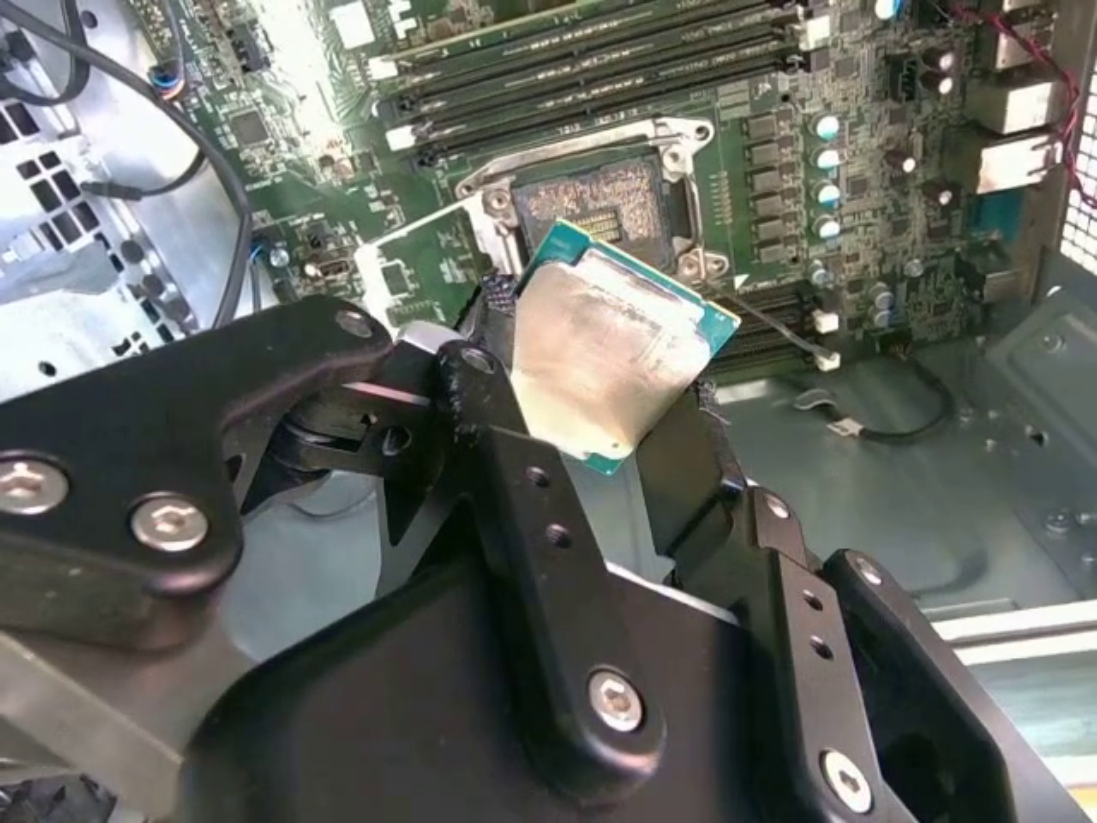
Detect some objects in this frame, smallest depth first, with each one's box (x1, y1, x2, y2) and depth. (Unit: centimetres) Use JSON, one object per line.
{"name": "black RAM slot", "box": [393, 0, 662, 79], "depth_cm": 23.8}
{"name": "black RAM slot", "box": [399, 0, 768, 101], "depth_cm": 24.4}
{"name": "black RAM slot", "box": [401, 14, 792, 125], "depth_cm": 24.5}
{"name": "black RAM slot", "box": [410, 46, 802, 166], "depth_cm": 25.3}
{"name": "green motherboard", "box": [170, 0, 1016, 355], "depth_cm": 26.2}
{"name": "metal CPU socket", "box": [513, 154, 675, 271], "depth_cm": 27.3}
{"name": "black cable", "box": [81, 149, 206, 202], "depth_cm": 28.1}
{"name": "black cable", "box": [811, 353, 956, 446], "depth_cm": 29.0}
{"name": "black RAM slot", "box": [716, 281, 811, 321], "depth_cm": 29.7}
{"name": "black RAM slot", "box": [735, 307, 804, 338], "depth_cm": 30.0}
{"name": "black RAM slot", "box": [728, 315, 811, 350], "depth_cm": 30.7}
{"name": "black RAM slot", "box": [704, 333, 807, 379], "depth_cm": 31.1}

